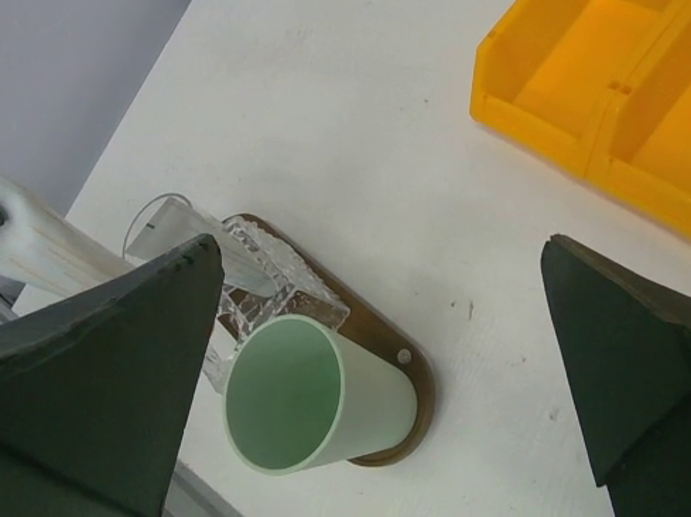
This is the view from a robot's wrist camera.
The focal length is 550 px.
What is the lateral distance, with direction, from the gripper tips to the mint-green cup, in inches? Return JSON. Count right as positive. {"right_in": -2.1}
